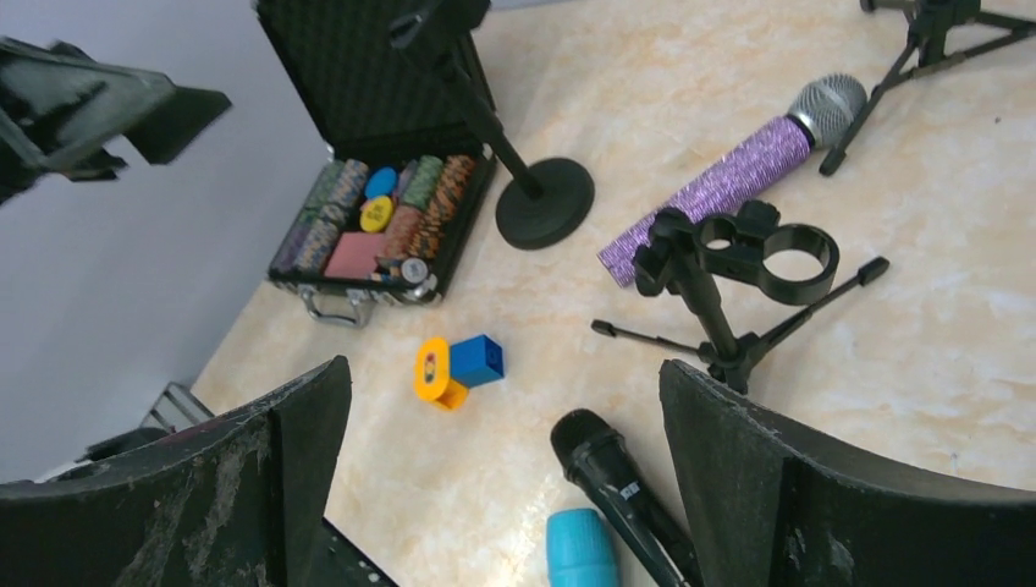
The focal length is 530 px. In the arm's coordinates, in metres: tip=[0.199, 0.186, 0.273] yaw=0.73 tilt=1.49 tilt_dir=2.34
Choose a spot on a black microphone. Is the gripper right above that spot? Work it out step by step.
Black microphone: pixel (588, 443)
Spot straight below the gripper: (705, 534)
Error right in the picture ≈ -0.057 m
Error up in the picture ≈ 0.055 m
Picture right, in the arm's axes = (cos(yaw), sin(yaw)) = (cos(0.73), sin(0.73)) = (0.745, 0.667)
Picture up, in the arm's axes = (-sin(yaw), cos(yaw)) = (-0.667, 0.745)
Move = error right × picture right + error up × picture up = -0.057 × (0.745, 0.667) + 0.055 × (-0.667, 0.745) = (-0.079, 0.003) m
Goal = tip + move = (0.199, 0.186) + (-0.079, 0.003) = (0.120, 0.189) m
Distance to move = √((-0.079)² + 0.003²) = 0.079 m
Lined up (within 0.02 m)? 0.079 ≥ 0.02, so no
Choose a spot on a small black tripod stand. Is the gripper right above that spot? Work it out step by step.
Small black tripod stand: pixel (678, 263)
Spot straight below the gripper: (705, 534)
Error right in the picture ≈ 0.042 m (measured parallel to the ground, though from here the point appears left of the landing spot)
Error up in the picture ≈ 0.084 m
Picture right, in the arm's axes = (cos(yaw), sin(yaw)) = (cos(0.73), sin(0.73)) = (0.745, 0.667)
Picture up, in the arm's axes = (-sin(yaw), cos(yaw)) = (-0.667, 0.745)
Move = error right × picture right + error up × picture up = 0.042 × (0.745, 0.667) + 0.084 × (-0.667, 0.745) = (-0.025, 0.091) m
Goal = tip + move = (0.199, 0.186) + (-0.025, 0.091) = (0.174, 0.277) m
Distance to move = √((-0.025)² + 0.091²) = 0.094 m
Lined up (within 0.02 m)? 0.094 ≥ 0.02, so no
